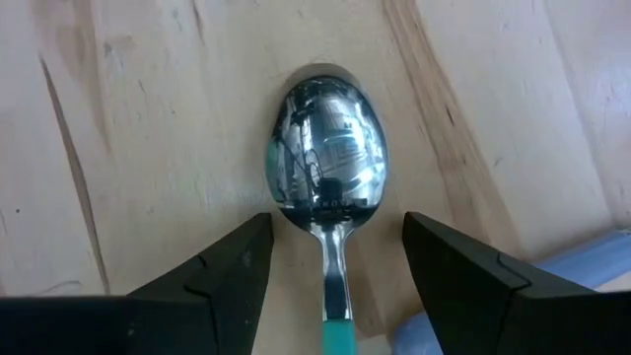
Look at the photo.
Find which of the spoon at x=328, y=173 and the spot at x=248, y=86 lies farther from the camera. Of the spoon at x=328, y=173 and the spot at x=248, y=86, the camera is farther from the spot at x=248, y=86.
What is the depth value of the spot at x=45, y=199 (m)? The spot at x=45, y=199 appears at a camera distance of 0.111 metres.
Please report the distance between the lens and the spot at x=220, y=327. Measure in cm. The depth of the spot at x=220, y=327 is 6.2 centimetres.
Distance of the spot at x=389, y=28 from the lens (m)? In camera coordinates, the spot at x=389, y=28 has a depth of 0.113 metres.
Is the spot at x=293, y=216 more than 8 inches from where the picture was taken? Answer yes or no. No.
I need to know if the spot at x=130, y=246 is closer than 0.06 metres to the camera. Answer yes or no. No.
